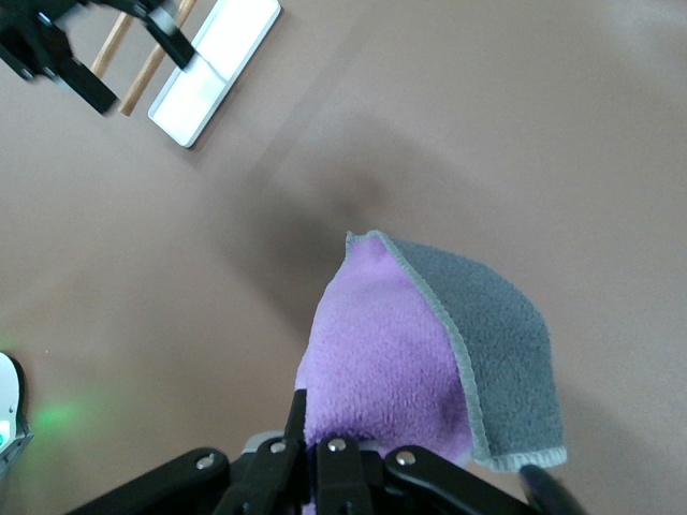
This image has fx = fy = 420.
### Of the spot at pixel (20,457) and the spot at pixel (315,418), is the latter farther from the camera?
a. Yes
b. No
b

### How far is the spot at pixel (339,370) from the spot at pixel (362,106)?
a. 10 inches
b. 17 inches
b

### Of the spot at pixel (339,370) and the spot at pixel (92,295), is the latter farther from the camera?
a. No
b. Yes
b

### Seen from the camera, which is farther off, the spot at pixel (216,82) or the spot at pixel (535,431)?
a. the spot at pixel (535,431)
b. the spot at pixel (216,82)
b

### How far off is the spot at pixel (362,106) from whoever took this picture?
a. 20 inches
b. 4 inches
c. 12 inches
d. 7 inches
a

